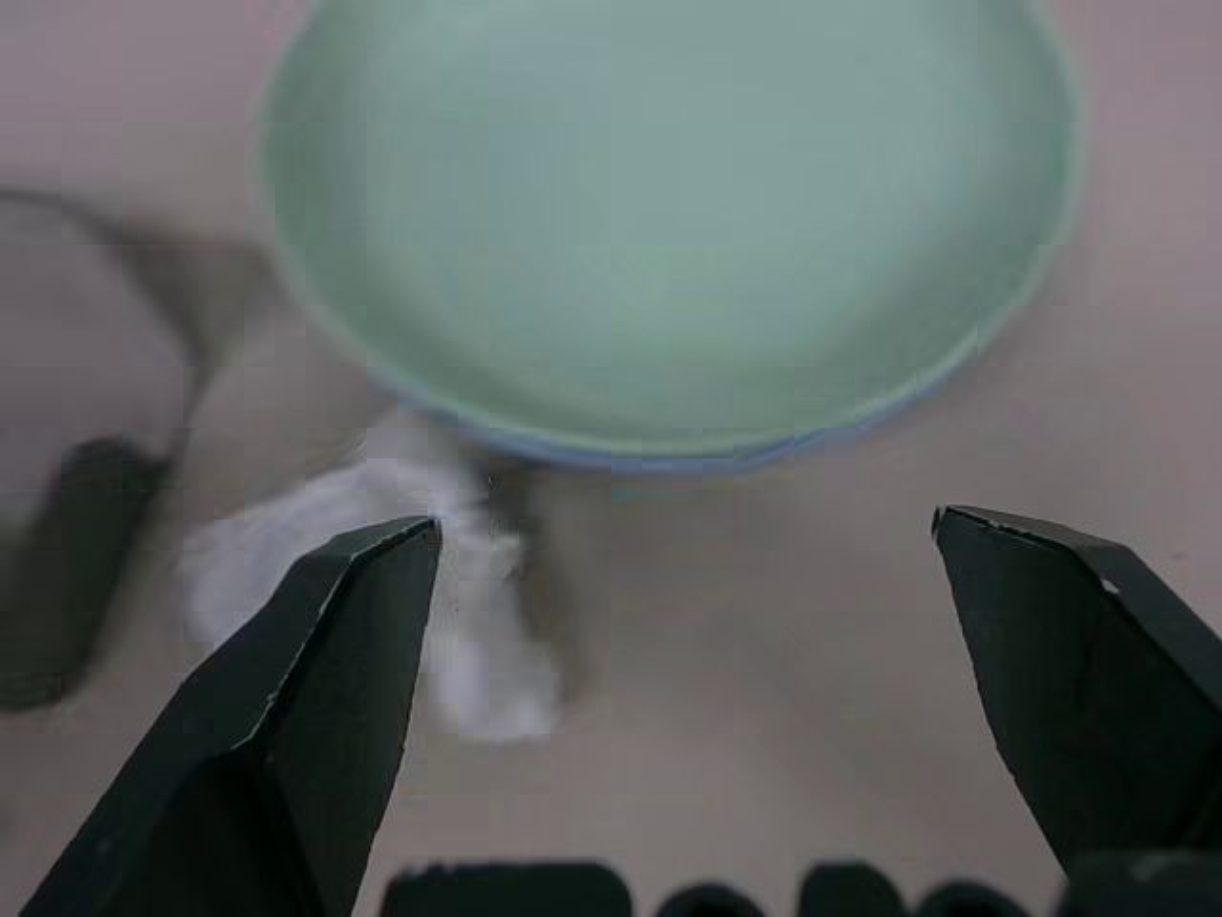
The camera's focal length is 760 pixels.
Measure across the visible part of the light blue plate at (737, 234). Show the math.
Actual size ≈ 17.1 cm
Endpoints: (275, 234), (1056, 234)
Size in the image = 1056 - 275 = 781 px
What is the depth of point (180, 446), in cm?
17.2
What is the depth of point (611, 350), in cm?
17.7
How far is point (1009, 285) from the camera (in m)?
0.15
